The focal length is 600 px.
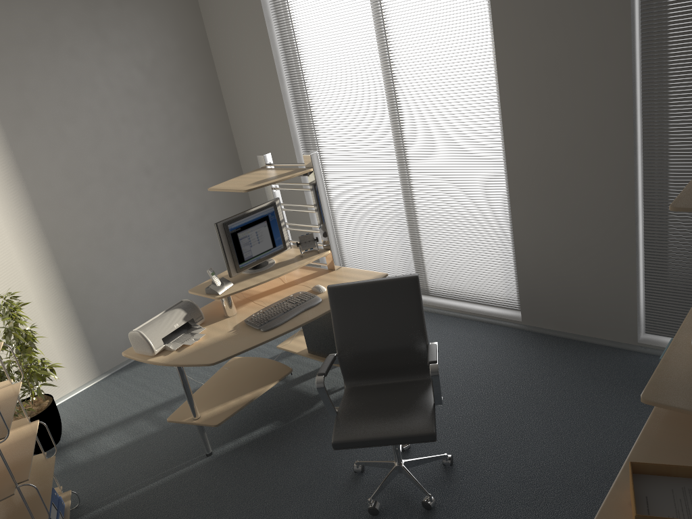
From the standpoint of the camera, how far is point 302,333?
15.5 ft

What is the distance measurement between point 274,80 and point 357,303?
2.69m

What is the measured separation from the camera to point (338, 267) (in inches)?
167

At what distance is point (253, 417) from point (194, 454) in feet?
1.47

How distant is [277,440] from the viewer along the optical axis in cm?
375

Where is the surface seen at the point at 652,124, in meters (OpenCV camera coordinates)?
(1.72, -0.76, 3.37)

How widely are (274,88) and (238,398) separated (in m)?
2.70

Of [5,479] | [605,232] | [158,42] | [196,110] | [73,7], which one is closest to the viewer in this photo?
[5,479]

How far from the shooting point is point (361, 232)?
5.20 meters

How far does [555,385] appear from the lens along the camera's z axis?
372 centimetres

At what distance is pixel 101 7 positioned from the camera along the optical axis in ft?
15.3

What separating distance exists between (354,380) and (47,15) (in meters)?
3.49

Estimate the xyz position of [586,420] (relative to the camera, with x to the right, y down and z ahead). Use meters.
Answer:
(1.35, 0.91, 3.37)

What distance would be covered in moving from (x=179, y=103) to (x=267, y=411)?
2.85 m

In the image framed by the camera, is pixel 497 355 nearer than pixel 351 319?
No

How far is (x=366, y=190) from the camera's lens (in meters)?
4.98

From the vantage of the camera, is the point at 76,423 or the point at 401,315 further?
the point at 76,423

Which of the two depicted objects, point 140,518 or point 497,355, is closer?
point 140,518

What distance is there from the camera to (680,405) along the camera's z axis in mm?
2041

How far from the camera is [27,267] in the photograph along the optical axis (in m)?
4.46

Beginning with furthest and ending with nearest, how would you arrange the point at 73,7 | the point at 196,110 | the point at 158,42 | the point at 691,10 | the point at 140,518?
the point at 196,110, the point at 158,42, the point at 73,7, the point at 140,518, the point at 691,10

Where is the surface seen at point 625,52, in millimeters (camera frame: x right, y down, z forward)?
(1517, -1125, 3254)

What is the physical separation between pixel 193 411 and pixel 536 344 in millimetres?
2340
